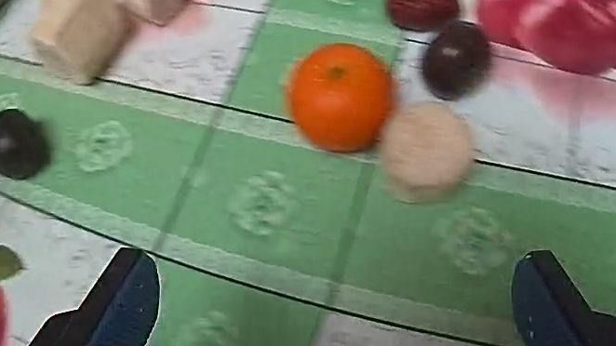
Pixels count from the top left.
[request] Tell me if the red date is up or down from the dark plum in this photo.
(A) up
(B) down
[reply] A
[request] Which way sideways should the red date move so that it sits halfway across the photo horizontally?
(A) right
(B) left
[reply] B
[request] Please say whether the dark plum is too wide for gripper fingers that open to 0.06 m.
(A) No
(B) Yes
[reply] A
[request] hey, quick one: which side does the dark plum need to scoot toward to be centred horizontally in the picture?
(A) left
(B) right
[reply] A
